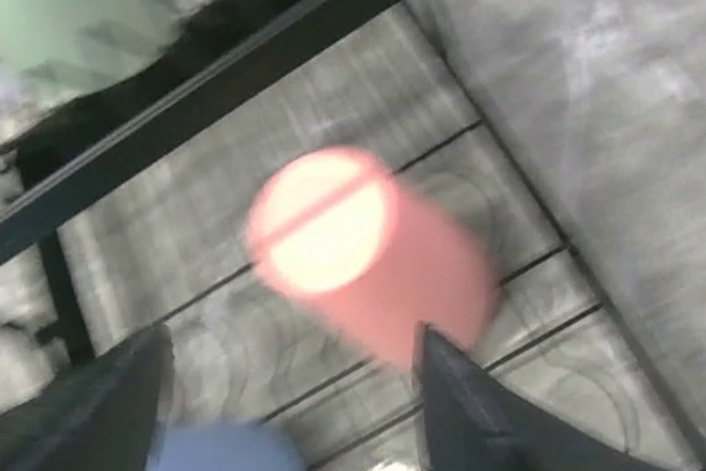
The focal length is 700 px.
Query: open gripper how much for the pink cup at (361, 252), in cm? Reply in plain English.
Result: To grasp the pink cup at (361, 252), the gripper must open about 6.5 cm.
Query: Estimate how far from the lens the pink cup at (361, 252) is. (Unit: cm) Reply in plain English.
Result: From where the picture was taken, the pink cup at (361, 252) is about 26.6 cm away.
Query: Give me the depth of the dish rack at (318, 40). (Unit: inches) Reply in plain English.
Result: The distance between the lens and the dish rack at (318, 40) is 7.8 in.
